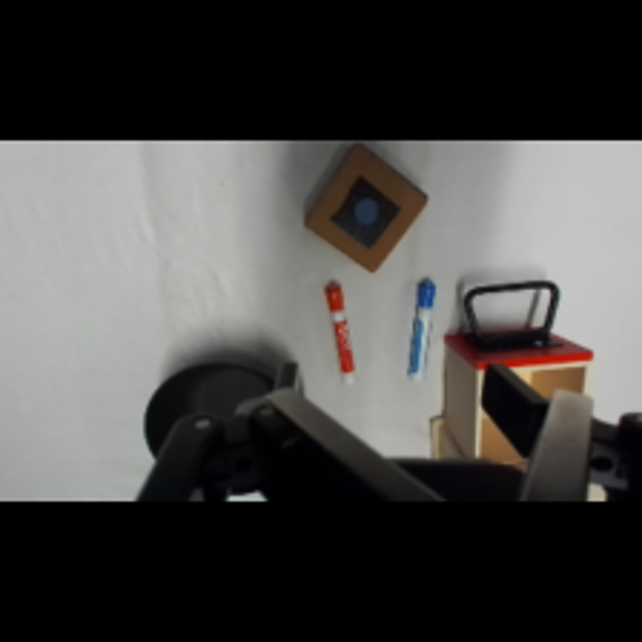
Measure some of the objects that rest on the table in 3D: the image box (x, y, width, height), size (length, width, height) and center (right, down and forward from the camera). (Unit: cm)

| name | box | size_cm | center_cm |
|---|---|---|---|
| blue marker | [410, 281, 26, 100] | [12.5, 2.3, 1.7] | [12.1, 1.4, 42.1] |

